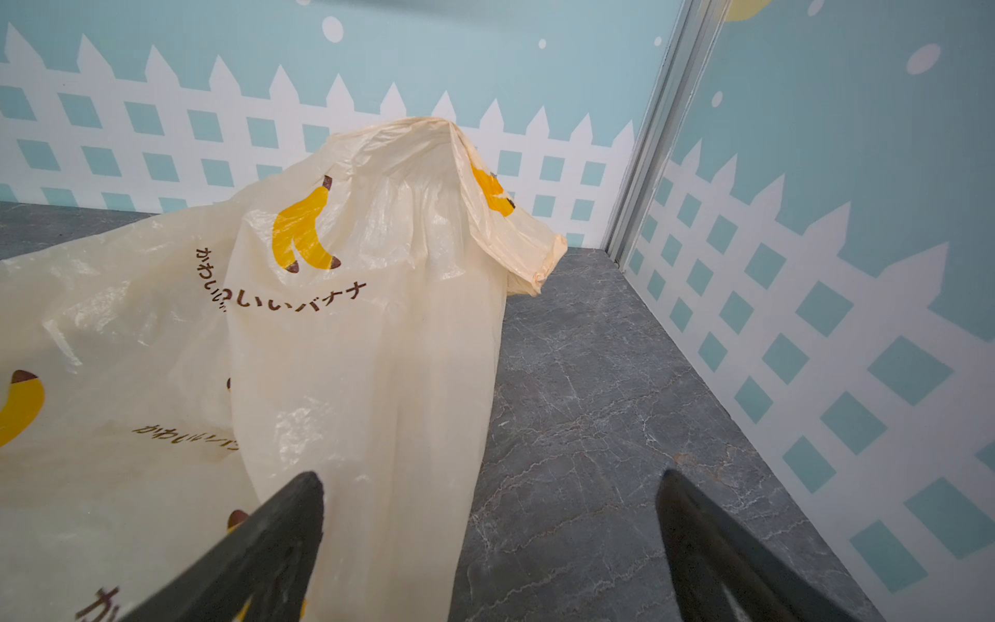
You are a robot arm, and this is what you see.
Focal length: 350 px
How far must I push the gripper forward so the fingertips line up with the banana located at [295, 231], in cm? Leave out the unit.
12.1
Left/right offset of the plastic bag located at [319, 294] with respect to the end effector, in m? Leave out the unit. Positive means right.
-0.083
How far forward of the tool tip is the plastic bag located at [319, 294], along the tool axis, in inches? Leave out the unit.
3.8
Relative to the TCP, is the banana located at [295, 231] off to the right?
nope
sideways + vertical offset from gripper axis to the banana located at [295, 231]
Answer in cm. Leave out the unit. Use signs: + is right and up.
[-10.1, 3.3]
